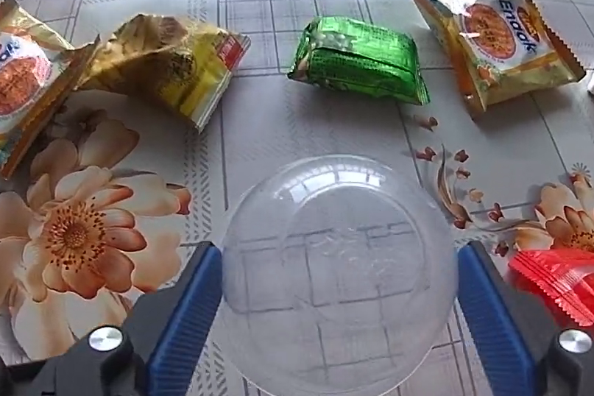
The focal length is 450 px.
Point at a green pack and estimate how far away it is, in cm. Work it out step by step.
Location: (360, 60)
Opposite edges: (296, 44), (420, 70)
Size in pixels = √((420 - 296)² + (70 - 44)²) = 127 px
Actual size ≈ 7.1 cm
Distance from the camera = focal length · actual size / size in pixels = 450 · 7.1 / 127 = 25.2 cm
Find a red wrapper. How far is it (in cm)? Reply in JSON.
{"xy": [592, 287], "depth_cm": 16.8}
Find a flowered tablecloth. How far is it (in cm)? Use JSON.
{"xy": [76, 247], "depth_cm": 18.4}
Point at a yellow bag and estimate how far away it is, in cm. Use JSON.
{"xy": [172, 70], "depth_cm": 21.2}
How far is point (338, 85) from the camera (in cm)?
24.4
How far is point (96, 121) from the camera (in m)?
0.221
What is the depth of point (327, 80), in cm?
24.2
